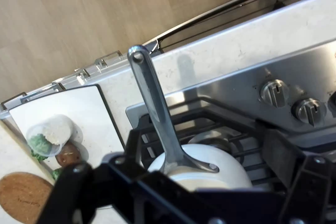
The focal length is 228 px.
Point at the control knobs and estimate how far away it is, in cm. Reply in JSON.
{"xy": [274, 93], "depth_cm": 38.1}
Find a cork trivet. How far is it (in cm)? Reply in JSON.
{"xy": [23, 188], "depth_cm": 57.3}
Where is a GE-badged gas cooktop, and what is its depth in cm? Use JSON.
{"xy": [233, 88], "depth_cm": 40.4}
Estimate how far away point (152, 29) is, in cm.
129.5
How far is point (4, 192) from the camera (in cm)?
58.7
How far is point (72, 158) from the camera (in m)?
0.462
